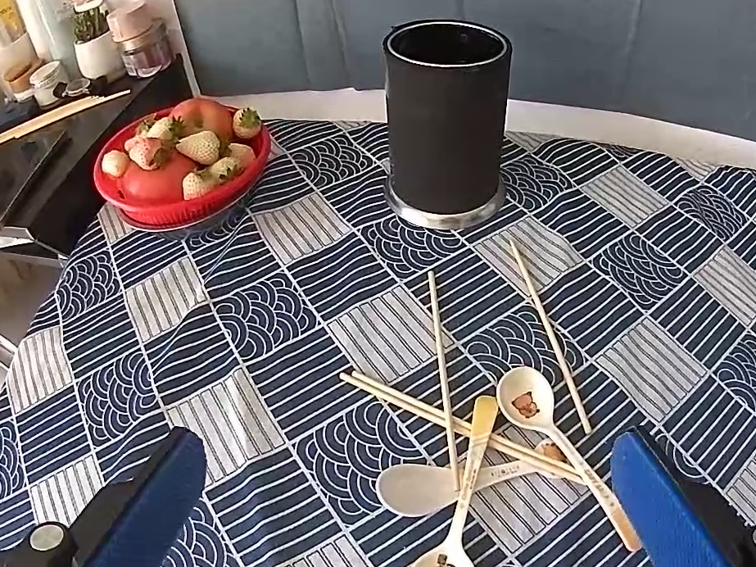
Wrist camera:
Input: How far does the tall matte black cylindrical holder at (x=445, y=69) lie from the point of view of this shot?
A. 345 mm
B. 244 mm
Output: A
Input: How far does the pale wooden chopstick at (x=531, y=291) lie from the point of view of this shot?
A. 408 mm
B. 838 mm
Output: A
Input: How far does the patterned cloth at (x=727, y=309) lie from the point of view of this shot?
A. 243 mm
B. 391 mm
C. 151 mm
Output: B
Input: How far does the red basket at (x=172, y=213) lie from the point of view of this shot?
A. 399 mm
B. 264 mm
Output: A
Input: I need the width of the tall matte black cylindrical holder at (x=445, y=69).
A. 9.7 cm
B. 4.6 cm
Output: A
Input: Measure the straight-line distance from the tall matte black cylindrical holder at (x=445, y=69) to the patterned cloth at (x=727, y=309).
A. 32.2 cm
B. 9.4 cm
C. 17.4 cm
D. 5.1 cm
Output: A
